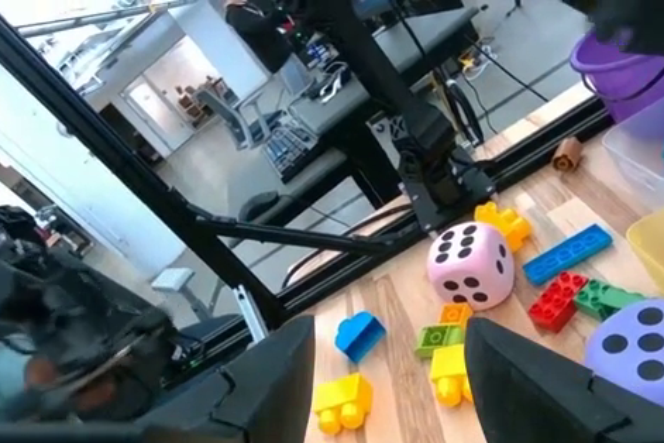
In the real world, how wide is the pink die at column 471, row 261 (millimeters)? Answer in JSON.
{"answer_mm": 102}

How far away does the pink die at column 471, row 261 sit from the point where this was shot (millimeters)? Answer in JSON.
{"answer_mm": 510}

